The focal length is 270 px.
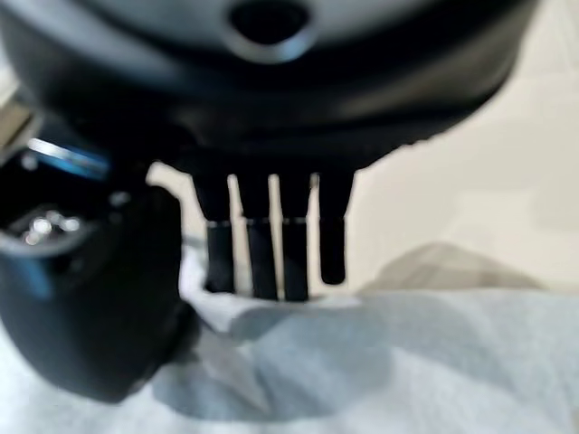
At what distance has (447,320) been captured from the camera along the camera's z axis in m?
0.115

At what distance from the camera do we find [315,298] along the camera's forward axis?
0.417 feet

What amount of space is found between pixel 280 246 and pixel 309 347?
4.5cm

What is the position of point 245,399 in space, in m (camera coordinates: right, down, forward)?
(-0.016, 0.066, 0.103)

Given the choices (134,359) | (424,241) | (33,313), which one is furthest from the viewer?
(424,241)

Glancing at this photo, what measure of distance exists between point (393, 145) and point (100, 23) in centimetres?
6.0

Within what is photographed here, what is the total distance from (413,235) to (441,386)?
14.4 cm

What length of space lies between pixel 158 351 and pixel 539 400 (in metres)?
0.133

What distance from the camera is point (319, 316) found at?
118mm

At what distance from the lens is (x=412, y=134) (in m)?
0.062

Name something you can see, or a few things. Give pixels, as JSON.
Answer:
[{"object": "grey cloth", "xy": [408, 361]}]

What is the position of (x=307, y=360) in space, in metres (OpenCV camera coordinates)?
(0.007, 0.054, 0.109)

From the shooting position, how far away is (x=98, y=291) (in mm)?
55

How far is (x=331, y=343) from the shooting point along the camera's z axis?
0.368ft

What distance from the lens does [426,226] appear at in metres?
0.220

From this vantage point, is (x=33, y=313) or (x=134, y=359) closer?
(x=33, y=313)

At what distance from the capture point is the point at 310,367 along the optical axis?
108 mm

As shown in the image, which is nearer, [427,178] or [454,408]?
[454,408]
